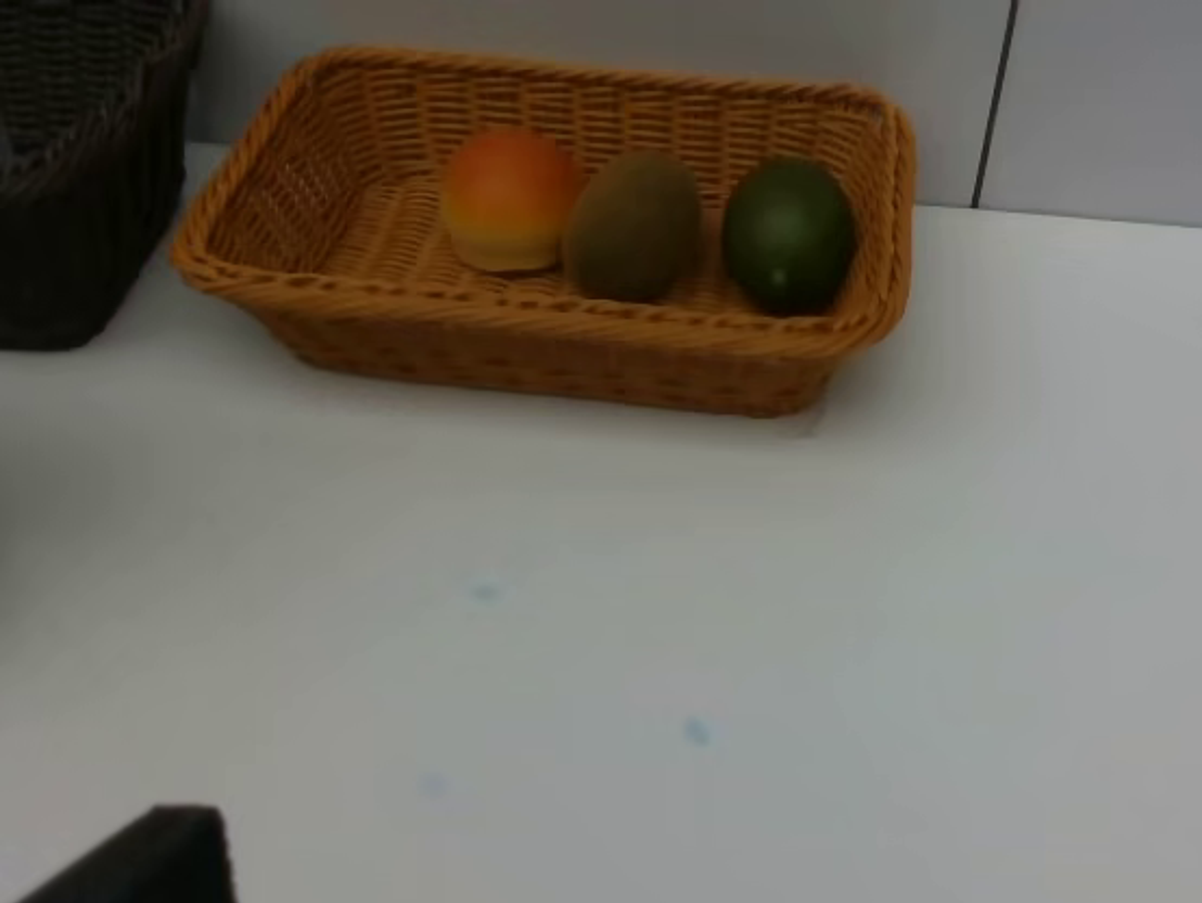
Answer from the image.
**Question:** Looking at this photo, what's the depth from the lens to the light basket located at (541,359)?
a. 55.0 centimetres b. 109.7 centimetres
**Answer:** a

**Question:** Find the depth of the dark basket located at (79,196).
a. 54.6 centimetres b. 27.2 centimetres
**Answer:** a

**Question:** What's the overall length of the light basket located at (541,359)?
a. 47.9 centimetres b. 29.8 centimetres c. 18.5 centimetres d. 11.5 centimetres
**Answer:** b

